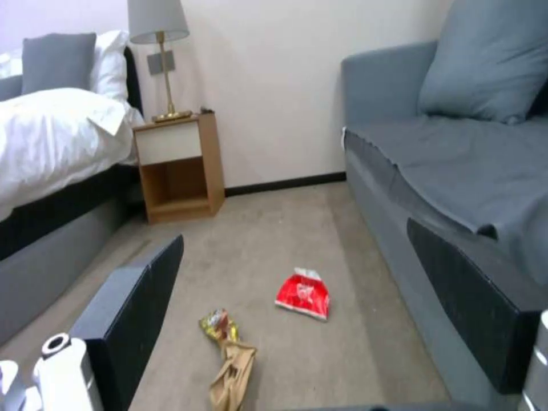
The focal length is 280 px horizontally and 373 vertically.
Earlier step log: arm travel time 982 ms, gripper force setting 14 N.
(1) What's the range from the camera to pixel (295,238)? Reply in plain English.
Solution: That's 123.3 centimetres.
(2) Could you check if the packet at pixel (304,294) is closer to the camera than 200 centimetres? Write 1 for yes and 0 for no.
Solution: 1
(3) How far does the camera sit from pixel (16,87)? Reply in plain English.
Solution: The depth is 152.3 centimetres.
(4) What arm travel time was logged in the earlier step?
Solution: 982 ms
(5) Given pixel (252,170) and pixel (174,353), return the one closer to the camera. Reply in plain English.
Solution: Pixel (174,353) is closest.
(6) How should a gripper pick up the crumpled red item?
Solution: Pinch it gently, since it looks light and flexible.
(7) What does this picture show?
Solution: A robot's gripper view of a bedroom with crumpled wrappers on the floor between a bed and a grey sofa, and a lamp on a nightstand behind.
